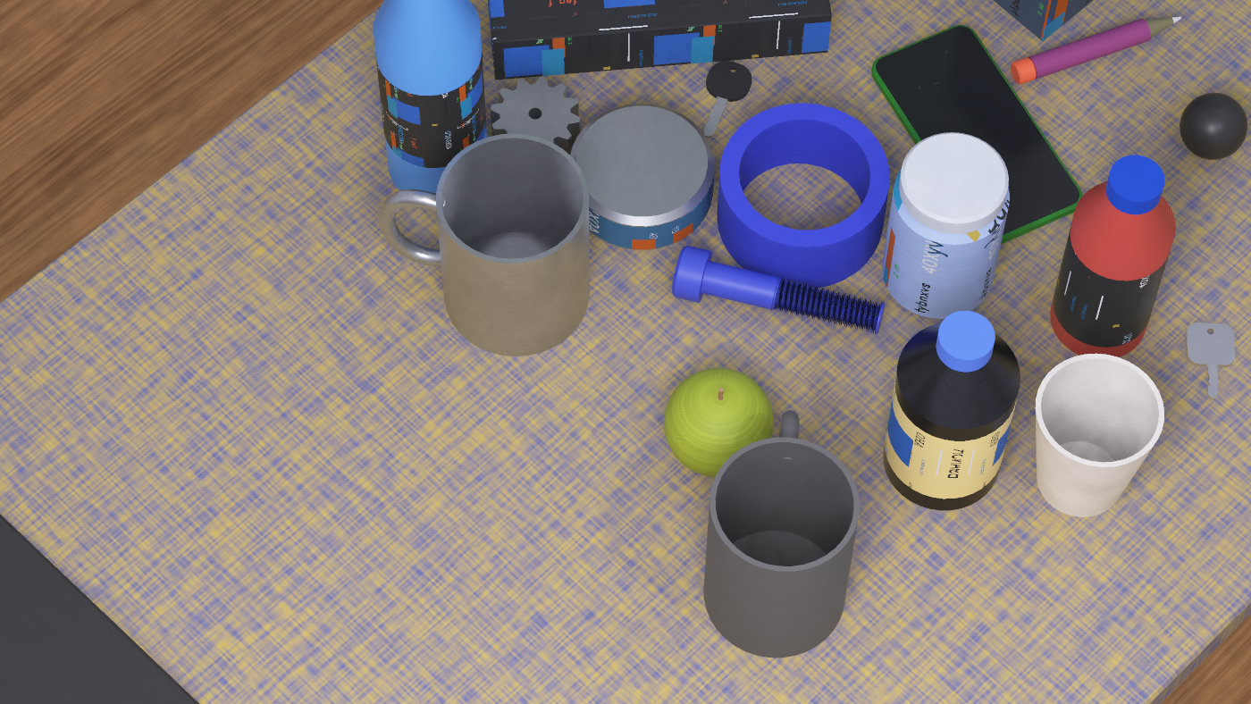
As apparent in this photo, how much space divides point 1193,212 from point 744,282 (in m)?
0.276

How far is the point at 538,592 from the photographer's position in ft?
5.740

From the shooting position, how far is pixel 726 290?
5.974 ft

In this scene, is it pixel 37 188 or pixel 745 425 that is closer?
pixel 745 425

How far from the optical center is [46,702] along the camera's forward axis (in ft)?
5.586

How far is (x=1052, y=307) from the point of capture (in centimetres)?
183.0

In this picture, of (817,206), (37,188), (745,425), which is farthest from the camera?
(37,188)

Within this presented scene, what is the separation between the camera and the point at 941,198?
1748 millimetres

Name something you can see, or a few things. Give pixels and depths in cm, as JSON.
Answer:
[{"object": "bolt", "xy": [768, 291], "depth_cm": 181.7}, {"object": "gear", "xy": [537, 113], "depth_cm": 188.4}]

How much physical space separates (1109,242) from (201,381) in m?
0.520

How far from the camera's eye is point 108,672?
1.711 metres

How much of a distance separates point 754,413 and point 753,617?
0.400 ft

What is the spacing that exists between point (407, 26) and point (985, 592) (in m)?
0.446

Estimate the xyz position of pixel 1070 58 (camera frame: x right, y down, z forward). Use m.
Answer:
(0.269, -0.177, 1.911)

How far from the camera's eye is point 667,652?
1.732m

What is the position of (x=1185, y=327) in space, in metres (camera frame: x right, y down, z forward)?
(0.325, -0.014, 1.835)

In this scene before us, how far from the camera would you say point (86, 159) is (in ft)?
9.535
